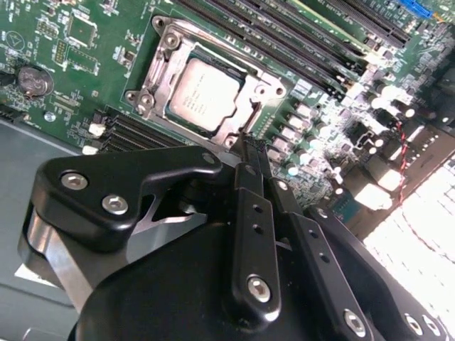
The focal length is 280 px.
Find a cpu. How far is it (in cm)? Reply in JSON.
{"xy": [202, 96], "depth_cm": 20.0}
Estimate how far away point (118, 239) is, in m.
0.07
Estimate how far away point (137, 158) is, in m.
0.09
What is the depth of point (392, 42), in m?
0.18
